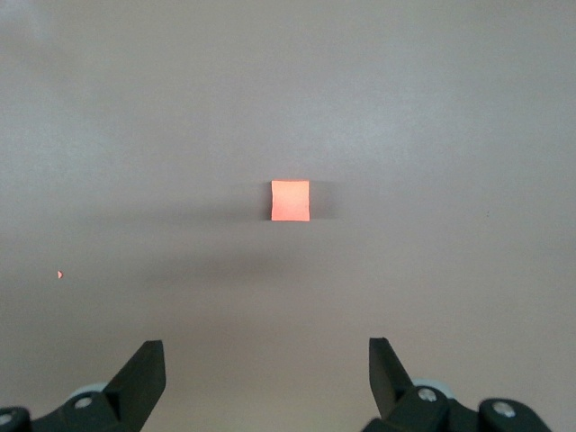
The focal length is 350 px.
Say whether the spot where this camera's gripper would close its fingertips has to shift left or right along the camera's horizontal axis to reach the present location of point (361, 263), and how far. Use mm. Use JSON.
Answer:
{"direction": "right", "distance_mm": 136}

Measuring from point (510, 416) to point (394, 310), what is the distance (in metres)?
0.56

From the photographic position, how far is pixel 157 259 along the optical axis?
0.63 m

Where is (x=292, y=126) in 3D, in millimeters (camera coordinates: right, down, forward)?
(3, -152, 582)

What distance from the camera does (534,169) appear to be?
0.57 metres

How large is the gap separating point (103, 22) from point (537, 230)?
810 millimetres

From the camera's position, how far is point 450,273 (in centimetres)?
60.9

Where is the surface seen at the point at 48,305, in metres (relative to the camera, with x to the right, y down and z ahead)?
(-0.458, 0.167, 0.653)

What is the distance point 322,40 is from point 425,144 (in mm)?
239

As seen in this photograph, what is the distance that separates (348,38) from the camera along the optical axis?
55.6cm

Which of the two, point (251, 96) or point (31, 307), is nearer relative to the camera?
point (251, 96)

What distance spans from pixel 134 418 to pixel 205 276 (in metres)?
0.52

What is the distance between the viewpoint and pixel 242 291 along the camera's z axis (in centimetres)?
63.1

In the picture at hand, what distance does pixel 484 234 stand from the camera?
1.955ft

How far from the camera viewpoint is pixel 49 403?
0.69 m

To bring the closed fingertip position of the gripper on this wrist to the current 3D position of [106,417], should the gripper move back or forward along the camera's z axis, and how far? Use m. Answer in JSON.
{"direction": "back", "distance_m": 0.067}

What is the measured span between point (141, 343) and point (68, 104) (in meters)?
0.45

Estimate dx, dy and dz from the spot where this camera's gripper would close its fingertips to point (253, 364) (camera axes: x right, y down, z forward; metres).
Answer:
(-0.059, 0.218, 0.489)

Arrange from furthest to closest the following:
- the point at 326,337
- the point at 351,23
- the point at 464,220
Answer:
the point at 326,337 → the point at 464,220 → the point at 351,23

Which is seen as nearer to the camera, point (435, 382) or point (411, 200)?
point (411, 200)

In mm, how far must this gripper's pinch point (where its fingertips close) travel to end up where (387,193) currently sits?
475

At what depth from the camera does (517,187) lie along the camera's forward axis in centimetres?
58.1

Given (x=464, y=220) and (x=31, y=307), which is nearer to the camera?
(x=464, y=220)

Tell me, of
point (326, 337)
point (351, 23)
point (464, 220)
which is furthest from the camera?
point (326, 337)

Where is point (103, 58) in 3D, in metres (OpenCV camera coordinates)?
(-0.312, -0.266, 0.578)

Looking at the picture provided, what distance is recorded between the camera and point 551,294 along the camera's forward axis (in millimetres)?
606

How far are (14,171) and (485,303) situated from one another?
871 millimetres
